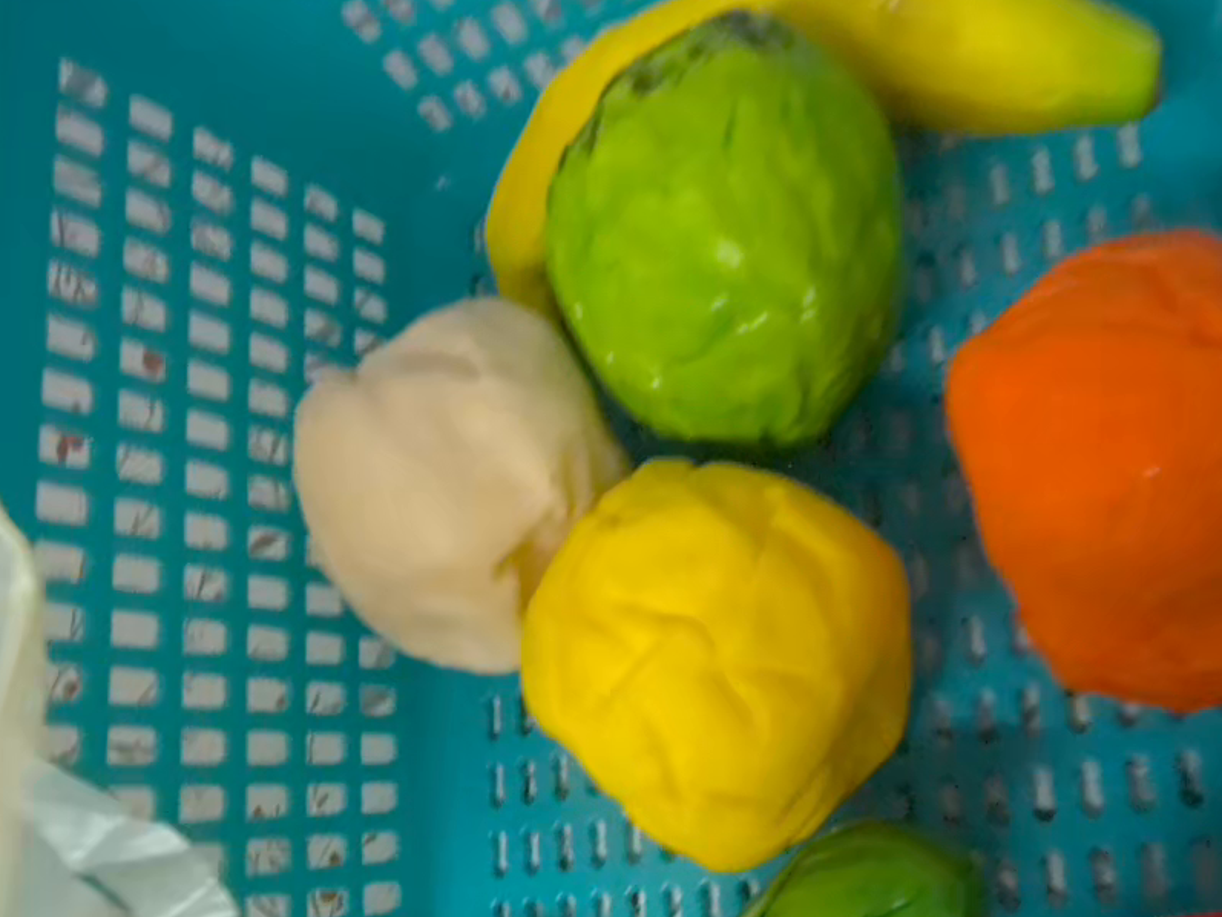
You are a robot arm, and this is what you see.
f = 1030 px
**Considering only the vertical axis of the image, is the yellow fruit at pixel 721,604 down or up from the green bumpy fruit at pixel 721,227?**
down

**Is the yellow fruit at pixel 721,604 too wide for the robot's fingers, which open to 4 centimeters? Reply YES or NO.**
YES

